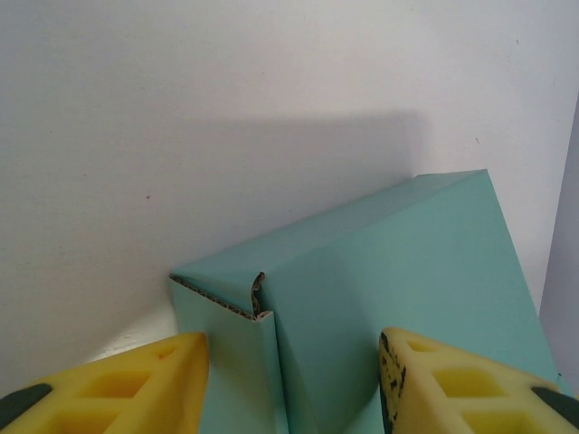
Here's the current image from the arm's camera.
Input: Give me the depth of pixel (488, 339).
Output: The z-distance from the camera to pixel (488, 339) is 14.4 cm.
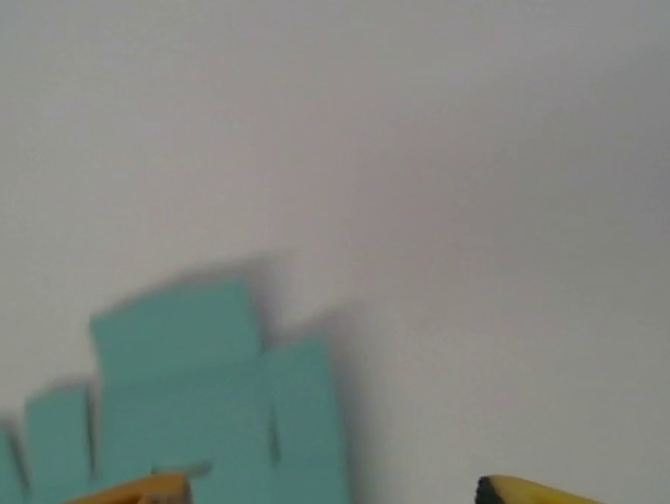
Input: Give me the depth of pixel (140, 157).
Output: The z-distance from the camera to pixel (140, 157) is 34.9 cm.
